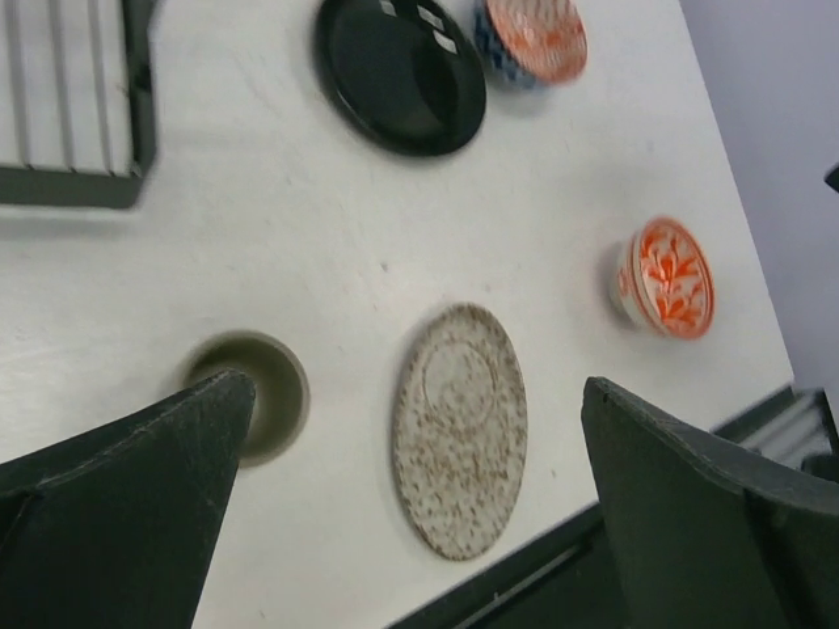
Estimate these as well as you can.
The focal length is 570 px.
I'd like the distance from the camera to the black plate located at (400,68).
0.431 meters

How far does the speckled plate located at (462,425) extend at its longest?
0.175 meters

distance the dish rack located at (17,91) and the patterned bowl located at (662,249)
0.505 meters

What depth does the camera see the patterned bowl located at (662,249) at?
0.544 meters

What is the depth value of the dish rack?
0.282 meters

